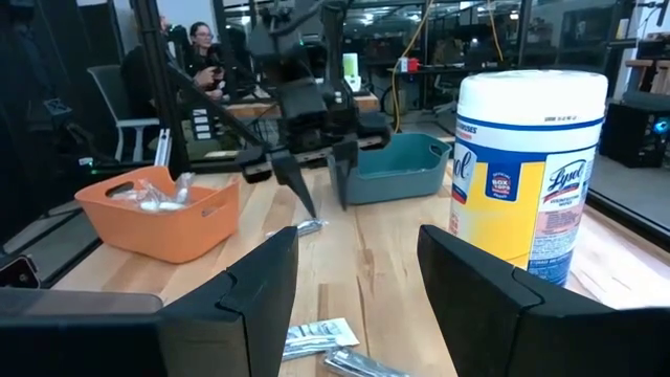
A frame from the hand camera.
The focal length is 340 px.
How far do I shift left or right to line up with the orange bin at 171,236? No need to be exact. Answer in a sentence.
The sideways correction needed to align the end effector with the orange bin at 171,236 is 21 cm left.
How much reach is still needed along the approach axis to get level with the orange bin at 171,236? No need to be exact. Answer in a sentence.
Looking down the gripper's axis, the fingertips are behind the orange bin at 171,236 by 27 cm.
